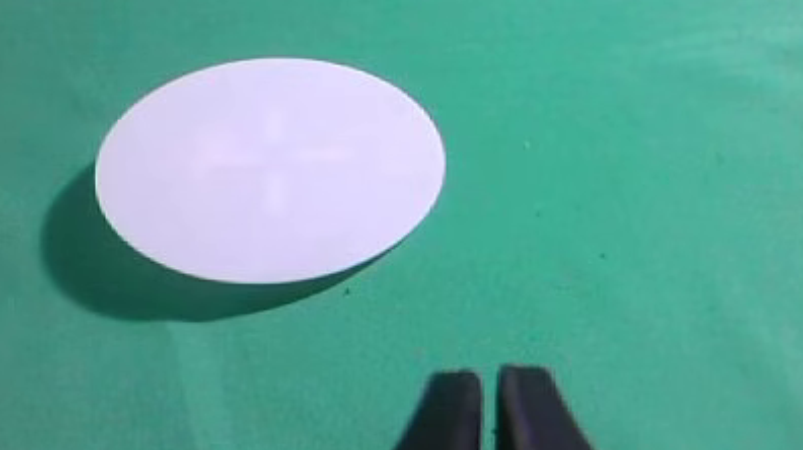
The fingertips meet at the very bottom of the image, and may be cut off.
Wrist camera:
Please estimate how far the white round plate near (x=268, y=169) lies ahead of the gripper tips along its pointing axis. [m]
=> 0.224
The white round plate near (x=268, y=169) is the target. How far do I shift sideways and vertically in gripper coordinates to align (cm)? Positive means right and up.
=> -7.5, -4.7
